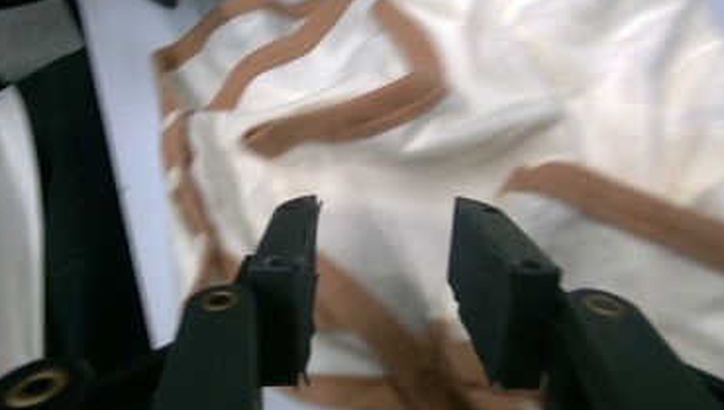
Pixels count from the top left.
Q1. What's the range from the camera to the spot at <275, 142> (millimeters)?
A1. 158 millimeters.

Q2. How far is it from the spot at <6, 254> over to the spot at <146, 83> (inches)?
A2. 5.0 inches.

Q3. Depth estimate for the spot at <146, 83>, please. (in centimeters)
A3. 20.4 centimeters.

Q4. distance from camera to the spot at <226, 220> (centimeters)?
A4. 16.0 centimeters.

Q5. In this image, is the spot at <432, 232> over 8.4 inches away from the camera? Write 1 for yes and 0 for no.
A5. 0

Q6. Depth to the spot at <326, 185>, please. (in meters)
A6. 0.159 meters.

